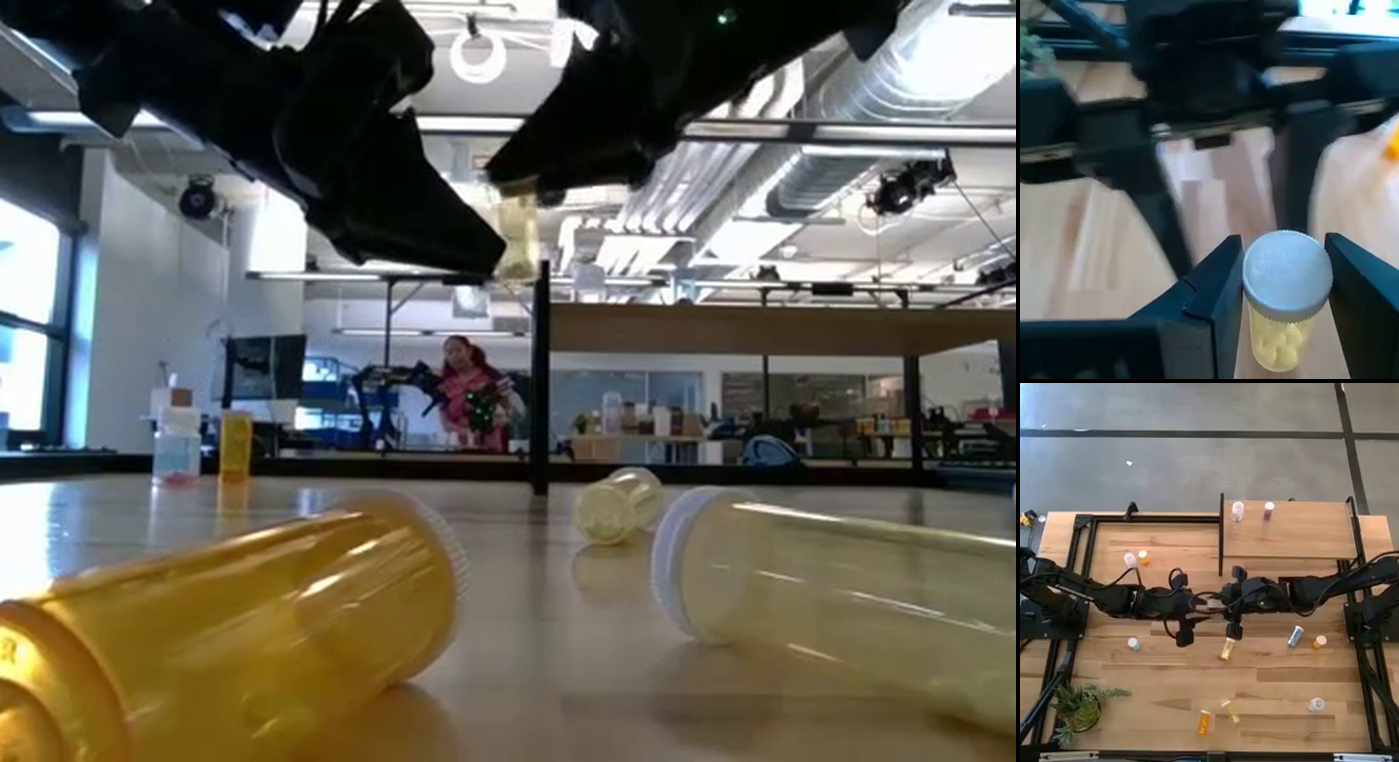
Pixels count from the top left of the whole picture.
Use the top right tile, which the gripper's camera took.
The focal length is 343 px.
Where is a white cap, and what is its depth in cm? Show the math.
Pixel: (1288, 276)
Edges: (1287, 230), (1287, 321)
Span in pixels = 321 - 230 = 91 px
Physical span ≈ 2.6 cm
Depth = focal length · physical span / span in pixels = 343 · 2.6 / 91 = 9.8 cm
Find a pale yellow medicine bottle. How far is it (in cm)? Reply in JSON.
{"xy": [1281, 316], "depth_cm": 9.0}
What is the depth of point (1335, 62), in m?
0.160
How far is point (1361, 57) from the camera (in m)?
0.152
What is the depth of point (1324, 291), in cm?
9.2
